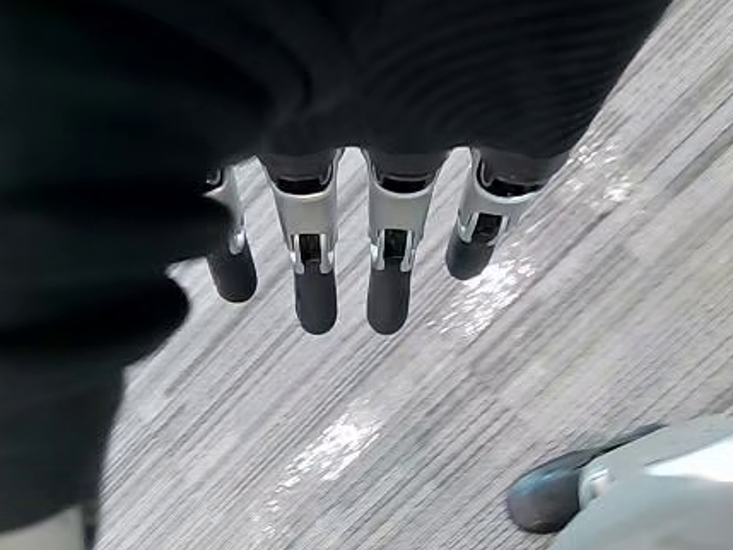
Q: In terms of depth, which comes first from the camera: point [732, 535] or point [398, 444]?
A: point [732, 535]
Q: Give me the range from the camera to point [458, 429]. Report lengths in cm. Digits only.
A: 53.7
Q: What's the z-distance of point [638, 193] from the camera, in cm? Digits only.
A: 56.2
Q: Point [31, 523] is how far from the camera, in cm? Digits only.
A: 6.1
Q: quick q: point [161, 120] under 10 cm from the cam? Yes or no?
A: yes
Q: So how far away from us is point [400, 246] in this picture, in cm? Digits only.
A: 14.7
